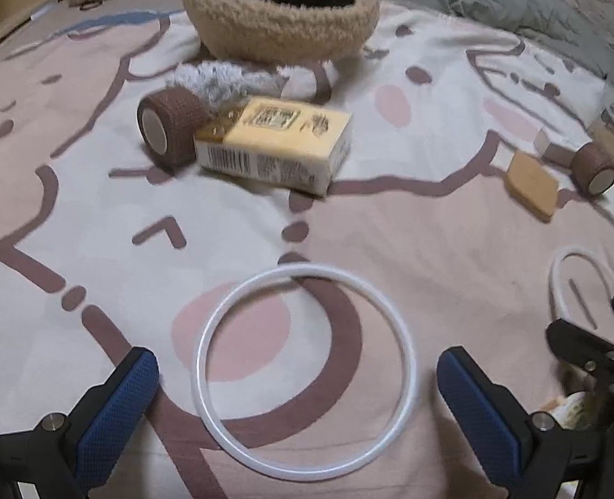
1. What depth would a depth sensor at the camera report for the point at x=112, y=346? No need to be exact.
11 cm
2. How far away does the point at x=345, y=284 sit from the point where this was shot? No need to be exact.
14 cm
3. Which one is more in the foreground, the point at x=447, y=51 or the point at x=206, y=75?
the point at x=206, y=75
